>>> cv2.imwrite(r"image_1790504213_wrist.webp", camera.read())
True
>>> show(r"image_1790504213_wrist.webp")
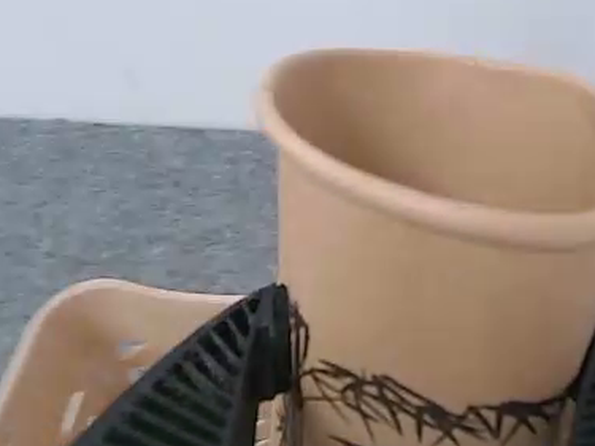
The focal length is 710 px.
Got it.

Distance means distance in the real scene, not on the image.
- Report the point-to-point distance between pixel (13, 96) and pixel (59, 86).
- 33 mm
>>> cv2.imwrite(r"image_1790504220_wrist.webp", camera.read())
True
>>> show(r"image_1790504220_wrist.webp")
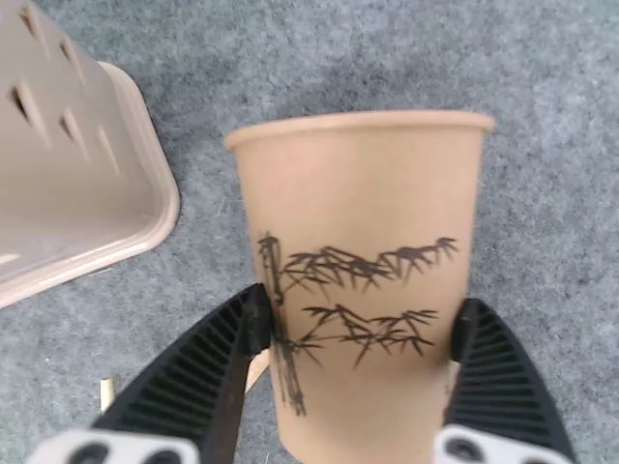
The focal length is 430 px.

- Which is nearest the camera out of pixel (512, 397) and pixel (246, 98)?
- Pixel (512, 397)
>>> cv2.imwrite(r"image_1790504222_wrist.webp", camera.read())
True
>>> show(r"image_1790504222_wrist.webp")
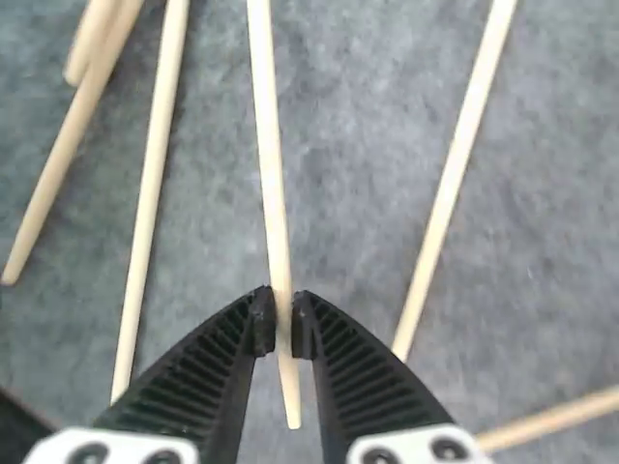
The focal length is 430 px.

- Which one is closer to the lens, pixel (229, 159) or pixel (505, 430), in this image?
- Pixel (229, 159)
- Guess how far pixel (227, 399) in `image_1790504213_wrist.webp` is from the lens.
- 100 mm
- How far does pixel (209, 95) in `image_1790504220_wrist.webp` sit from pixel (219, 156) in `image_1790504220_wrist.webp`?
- 23 mm
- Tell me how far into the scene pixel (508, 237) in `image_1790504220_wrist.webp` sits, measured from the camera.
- 161 mm
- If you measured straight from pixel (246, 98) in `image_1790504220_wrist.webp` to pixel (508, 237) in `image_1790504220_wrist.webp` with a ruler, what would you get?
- 109 mm
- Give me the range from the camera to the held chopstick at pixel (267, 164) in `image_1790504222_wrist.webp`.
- 134 mm
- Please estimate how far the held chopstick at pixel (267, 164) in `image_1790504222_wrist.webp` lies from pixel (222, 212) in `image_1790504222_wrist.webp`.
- 23 mm
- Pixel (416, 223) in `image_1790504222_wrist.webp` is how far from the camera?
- 144 mm
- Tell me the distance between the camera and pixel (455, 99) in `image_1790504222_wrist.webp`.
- 131 mm
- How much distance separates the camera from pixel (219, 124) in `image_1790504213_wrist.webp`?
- 476 mm
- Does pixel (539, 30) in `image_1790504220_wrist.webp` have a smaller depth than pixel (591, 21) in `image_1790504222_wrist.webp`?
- Nope
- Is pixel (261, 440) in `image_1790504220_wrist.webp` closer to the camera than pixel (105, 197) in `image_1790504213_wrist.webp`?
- Yep
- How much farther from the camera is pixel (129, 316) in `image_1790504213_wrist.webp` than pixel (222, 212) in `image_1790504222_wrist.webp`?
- 65 mm
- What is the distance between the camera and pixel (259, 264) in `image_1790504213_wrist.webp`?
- 401 mm
